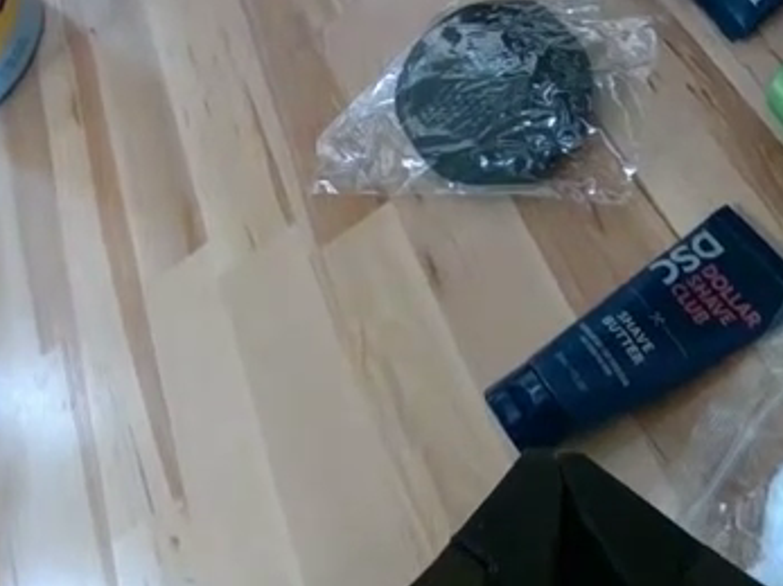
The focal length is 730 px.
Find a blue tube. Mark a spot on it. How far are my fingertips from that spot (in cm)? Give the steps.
Where the fingertips would meet: pixel (558, 500), depth ≈ 11.0 cm
Blue tube: pixel (718, 294), depth ≈ 22.6 cm
Forward = object depth - fingertip depth = 22.6 - 11.0 = 11.6 cm
Right of the fingertips ≈ 6.0 cm
Down from the fingertips ≈ -4.3 cm
Distance = √(forward² + right² + down²) = √(11.6² + 6.0² + (-4.3)²) = 13.7 cm
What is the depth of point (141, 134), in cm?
39.7
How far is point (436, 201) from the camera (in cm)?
29.5
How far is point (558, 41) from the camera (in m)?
0.28
